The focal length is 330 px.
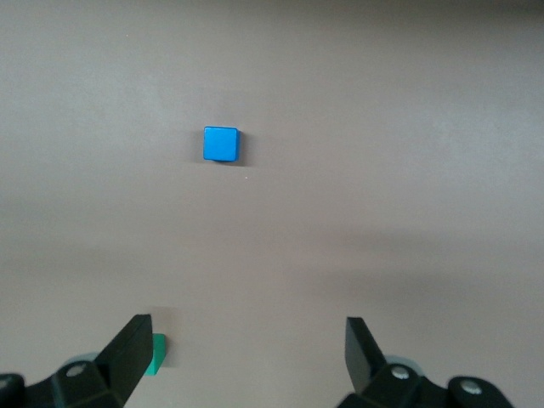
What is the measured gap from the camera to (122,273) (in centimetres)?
57.4

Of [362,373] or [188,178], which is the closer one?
[362,373]

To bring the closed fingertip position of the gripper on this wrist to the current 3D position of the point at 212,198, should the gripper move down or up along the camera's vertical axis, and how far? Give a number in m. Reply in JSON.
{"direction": "up", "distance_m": 0.071}

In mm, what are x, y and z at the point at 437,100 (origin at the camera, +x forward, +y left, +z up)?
(528, -264, 169)

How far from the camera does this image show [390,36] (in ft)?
1.684

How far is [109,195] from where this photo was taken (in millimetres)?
553

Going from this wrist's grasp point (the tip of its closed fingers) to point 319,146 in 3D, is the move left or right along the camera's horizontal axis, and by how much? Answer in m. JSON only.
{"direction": "right", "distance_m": 0.085}

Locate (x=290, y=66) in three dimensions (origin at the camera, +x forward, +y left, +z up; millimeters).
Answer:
(521, -26, 220)

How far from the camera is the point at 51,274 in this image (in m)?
0.575

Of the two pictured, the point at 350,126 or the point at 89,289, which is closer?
the point at 350,126

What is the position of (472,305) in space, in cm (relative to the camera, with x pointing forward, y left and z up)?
(58.1, -35.3, -17.9)

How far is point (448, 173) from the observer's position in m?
0.546

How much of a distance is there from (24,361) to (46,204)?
0.301 meters

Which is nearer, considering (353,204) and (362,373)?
(362,373)

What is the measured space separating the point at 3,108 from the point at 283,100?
0.456 meters

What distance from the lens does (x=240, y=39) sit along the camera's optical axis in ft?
1.690

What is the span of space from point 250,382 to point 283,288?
7.67 inches

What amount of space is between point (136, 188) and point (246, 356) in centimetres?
35.7

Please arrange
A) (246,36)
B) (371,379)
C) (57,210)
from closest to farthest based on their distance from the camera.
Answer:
(371,379) → (246,36) → (57,210)

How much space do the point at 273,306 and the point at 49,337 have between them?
0.412 m

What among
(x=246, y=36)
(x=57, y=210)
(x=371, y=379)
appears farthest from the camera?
(x=57, y=210)

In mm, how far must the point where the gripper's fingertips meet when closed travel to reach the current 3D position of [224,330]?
463

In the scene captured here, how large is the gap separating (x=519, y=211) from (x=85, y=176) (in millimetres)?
738

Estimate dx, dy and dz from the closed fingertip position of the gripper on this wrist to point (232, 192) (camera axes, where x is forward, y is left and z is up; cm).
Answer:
(38.8, 5.9, 8.1)

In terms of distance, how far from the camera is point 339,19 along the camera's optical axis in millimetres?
510

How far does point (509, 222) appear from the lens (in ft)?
1.830

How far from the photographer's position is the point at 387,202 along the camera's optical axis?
55.4 cm
